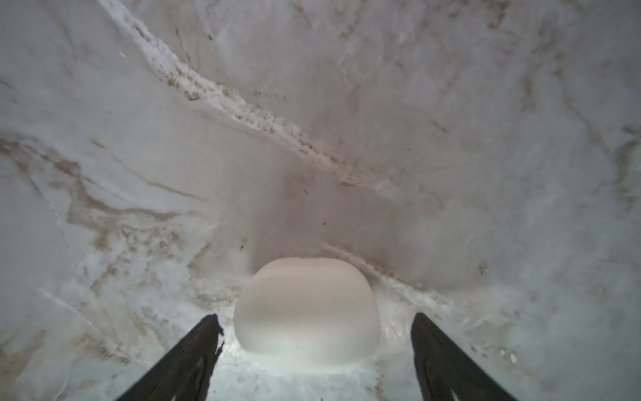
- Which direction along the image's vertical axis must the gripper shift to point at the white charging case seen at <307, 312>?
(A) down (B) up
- B
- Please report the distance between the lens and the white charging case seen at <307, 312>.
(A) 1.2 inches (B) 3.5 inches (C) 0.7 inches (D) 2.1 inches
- B
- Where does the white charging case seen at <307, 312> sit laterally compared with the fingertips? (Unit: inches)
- left by 0.1 inches
